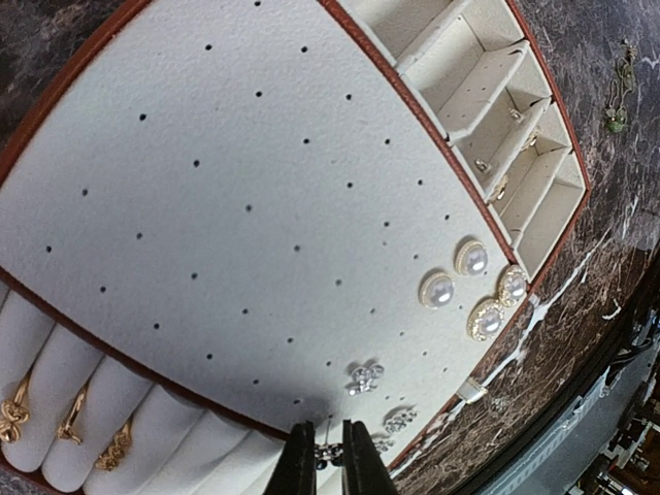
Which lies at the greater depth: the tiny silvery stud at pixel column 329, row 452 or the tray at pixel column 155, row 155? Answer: Looks like the tiny silvery stud.
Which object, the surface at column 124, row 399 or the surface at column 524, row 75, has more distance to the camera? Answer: The surface at column 524, row 75, I'd say.
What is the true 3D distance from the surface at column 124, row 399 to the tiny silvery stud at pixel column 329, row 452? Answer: It's about 5.9 cm.
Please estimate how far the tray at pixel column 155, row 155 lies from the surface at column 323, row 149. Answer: That's roughly 3.5 cm.
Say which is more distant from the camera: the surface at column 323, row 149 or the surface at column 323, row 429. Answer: It would be the surface at column 323, row 429.
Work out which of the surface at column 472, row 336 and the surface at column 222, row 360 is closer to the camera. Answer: The surface at column 222, row 360 sits closer.
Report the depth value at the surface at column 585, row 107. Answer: The depth is 15.0 cm.
